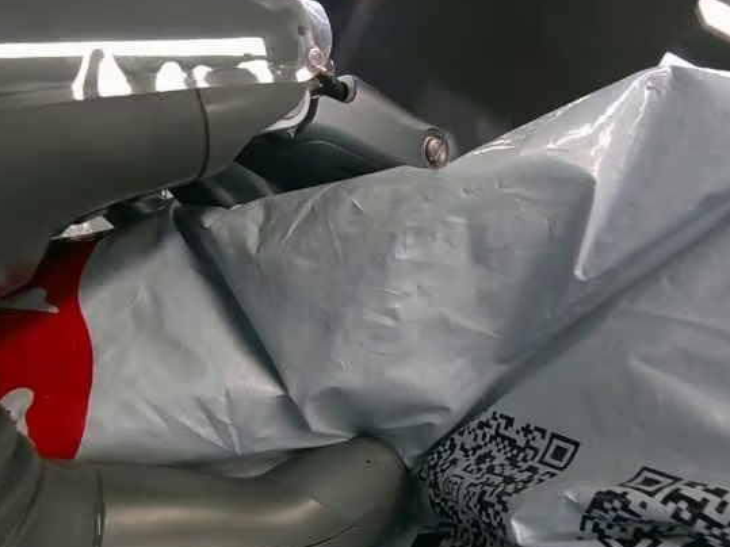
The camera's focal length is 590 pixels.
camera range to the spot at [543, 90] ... 11.2 in
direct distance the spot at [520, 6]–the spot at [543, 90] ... 1.7 in
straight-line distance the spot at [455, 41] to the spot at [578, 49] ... 2.4 in
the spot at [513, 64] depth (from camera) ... 11.3 in
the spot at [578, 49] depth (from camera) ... 11.0 in
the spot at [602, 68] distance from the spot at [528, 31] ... 1.6 in
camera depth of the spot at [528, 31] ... 11.2 in
